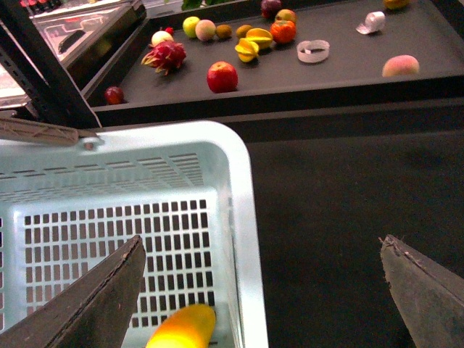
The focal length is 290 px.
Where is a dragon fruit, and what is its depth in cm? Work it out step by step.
Location: (165, 54)
Edge pixels: (151, 49), (182, 64)
Span in the image = √((182 - 151)² + (64 - 49)²) = 34 px
Real span ≈ 11.9 cm
Distance = focal length · real span / span in the image = 290 · 11.9 / 34 = 101.5 cm
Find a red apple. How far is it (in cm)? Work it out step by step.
Location: (222, 76)
Edge pixels: (206, 77), (238, 77)
Span in the image = 238 - 206 = 32 px
Real span ≈ 9.5 cm
Distance = focal length · real span / span in the image = 290 · 9.5 / 32 = 86.1 cm
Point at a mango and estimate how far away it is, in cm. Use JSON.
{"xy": [182, 328], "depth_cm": 32.5}
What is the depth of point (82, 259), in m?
0.414
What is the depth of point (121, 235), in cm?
42.1
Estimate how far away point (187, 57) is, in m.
1.101
